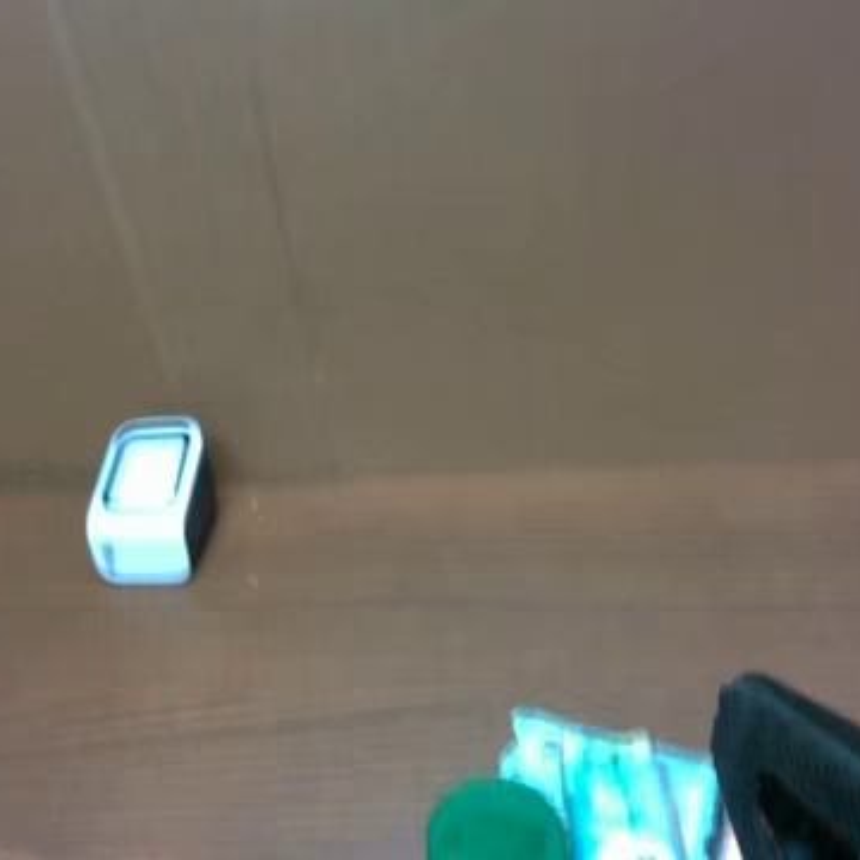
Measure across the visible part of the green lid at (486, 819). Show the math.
Physical span ≈ 6.0 cm
Endpoints: (431, 819), (557, 819)
Span in the image = 557 - 431 = 126 px
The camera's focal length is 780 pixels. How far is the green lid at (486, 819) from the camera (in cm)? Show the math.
Distance = focal length * physical span / span in the image = 780 * 6.0 / 126 = 37.1 cm
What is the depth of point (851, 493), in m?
0.617
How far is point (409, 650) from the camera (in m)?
0.565
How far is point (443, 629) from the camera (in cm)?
57.7
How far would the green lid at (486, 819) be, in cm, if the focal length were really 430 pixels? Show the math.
Distance = focal length * physical span / span in the image = 430 * 6.0 / 126 = 20.5 cm
